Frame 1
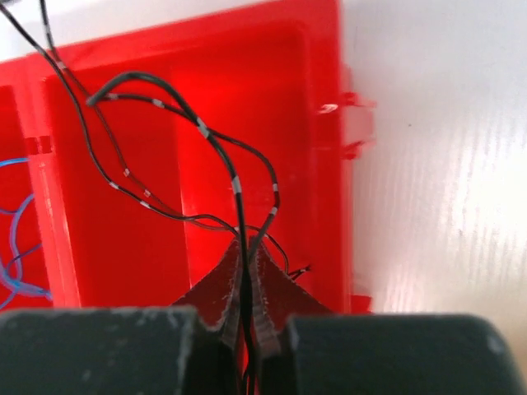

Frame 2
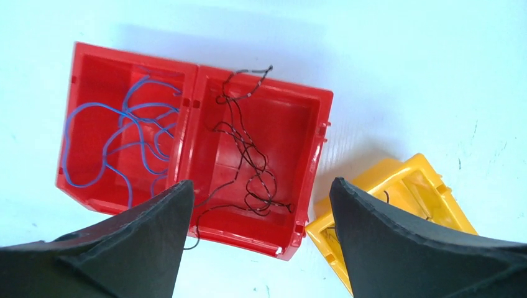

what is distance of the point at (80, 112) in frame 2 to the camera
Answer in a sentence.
In camera coordinates, the point at (80, 112) in frame 2 has a depth of 0.254 metres.

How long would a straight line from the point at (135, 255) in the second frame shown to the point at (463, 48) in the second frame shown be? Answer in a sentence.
The point at (463, 48) in the second frame shown lies at a distance from the point at (135, 255) in the second frame shown of about 0.351 metres.

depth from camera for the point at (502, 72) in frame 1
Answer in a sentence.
The depth at the point at (502, 72) in frame 1 is 0.138 metres.

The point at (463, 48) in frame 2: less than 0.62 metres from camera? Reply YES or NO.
YES

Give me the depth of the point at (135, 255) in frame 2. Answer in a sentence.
The point at (135, 255) in frame 2 is at a depth of 0.082 metres.

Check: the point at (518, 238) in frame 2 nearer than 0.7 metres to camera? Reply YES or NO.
YES

